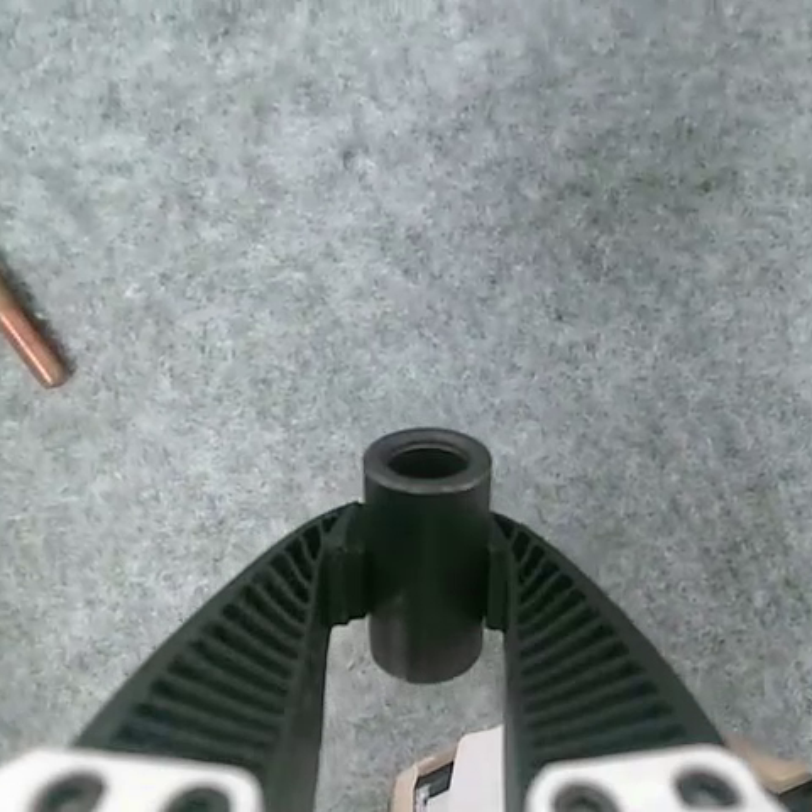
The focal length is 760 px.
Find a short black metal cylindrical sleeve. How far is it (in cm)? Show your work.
Position in the image: (425, 516)
Opposite edges: (366, 555), (486, 555)
Size in pixels = 486 − 366 = 120 px
Actual size ≈ 1.9 cm
Distance = focal length × actual size / size in pixels = 760 × 1.9 / 120 = 12.0 cm
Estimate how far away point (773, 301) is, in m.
0.227
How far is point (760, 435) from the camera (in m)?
0.228
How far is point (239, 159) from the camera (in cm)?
24.0
